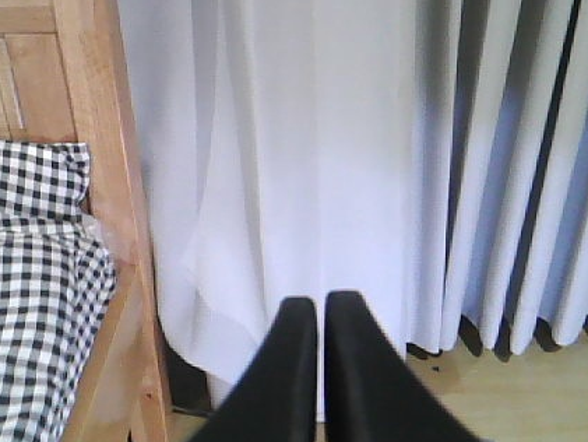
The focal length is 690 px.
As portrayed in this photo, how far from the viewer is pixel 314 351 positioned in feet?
0.32

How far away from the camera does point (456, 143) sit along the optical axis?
3.813ft

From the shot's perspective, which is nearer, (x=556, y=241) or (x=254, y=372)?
(x=254, y=372)

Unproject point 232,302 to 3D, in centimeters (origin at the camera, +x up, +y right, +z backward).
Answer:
(-12.7, -9.5, -109.5)

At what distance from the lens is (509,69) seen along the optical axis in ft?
3.69

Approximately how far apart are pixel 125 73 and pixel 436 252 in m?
0.64

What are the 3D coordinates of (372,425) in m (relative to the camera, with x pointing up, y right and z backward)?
(-0.023, 0.009, -0.080)

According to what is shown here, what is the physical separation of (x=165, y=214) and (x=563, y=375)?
85.7 centimetres

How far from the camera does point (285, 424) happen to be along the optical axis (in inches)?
3.18

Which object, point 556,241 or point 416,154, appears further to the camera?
point 556,241

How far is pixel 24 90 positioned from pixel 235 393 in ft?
2.90

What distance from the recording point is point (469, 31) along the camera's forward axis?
105.6cm

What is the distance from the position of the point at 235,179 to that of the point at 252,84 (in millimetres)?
166

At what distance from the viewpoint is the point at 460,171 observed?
117.6 centimetres

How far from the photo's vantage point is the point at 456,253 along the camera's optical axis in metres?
1.26

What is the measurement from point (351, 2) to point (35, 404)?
24.37 inches

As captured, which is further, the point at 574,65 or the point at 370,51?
the point at 574,65

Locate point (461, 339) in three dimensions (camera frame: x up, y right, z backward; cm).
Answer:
(-24.7, 35.2, -146.8)

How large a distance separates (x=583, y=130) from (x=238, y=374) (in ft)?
2.25

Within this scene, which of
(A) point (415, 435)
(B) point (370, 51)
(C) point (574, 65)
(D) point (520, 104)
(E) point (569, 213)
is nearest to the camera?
(A) point (415, 435)

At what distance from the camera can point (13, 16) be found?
833 millimetres

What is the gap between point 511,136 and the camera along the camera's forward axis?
3.841 ft

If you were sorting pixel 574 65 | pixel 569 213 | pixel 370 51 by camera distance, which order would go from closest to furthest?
pixel 370 51
pixel 574 65
pixel 569 213
